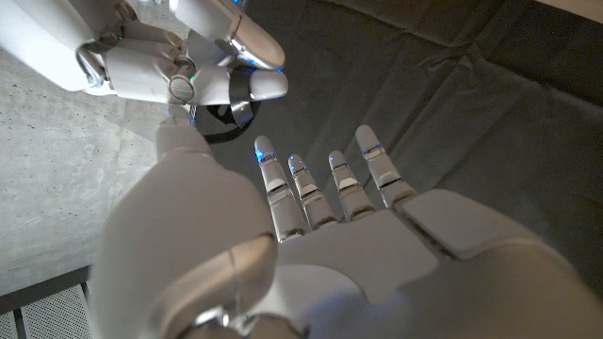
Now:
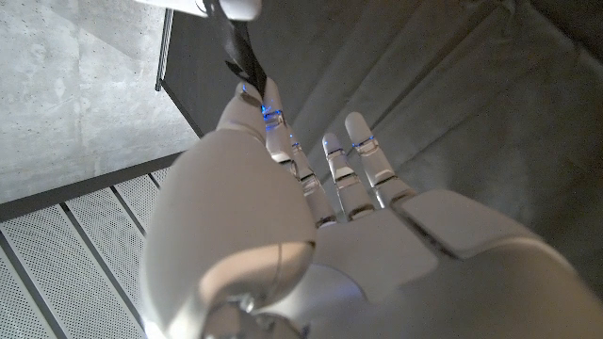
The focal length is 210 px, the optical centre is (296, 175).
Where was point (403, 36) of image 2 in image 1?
[379, 100]
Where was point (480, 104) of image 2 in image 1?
[467, 149]
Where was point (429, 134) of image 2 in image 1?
[423, 184]
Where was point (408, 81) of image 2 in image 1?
[391, 137]
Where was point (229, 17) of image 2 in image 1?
moved
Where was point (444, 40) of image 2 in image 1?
[416, 99]
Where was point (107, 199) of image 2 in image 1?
hidden
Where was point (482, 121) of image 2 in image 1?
[475, 165]
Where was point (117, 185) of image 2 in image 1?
hidden
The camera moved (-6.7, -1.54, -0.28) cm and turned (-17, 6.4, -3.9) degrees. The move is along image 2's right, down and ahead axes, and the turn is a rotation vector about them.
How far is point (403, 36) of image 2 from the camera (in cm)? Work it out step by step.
In image 1: (379, 100)
Lens distortion: small, but non-square pixels can throw off triangulation
Depth by eye ≈ 41.6 cm
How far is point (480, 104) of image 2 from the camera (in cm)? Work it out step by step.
In image 1: (467, 149)
Lens distortion: small
With the camera's turn undone = (467, 149) rotated by (17, -6.4, 3.9) degrees = (445, 98)
Shift in x = 445 − 480 = -35 px
Pixels from centre = 445 − 296 = 149 px
Depth = (focal length × move right − pixels from centre × move ahead) / shift = (210 × (-6.7) − 149 × (-0.28)) / (-35) = (-1407 − (-41.72)) / (-35) = -1365.28 / (-35) = 39.0 cm
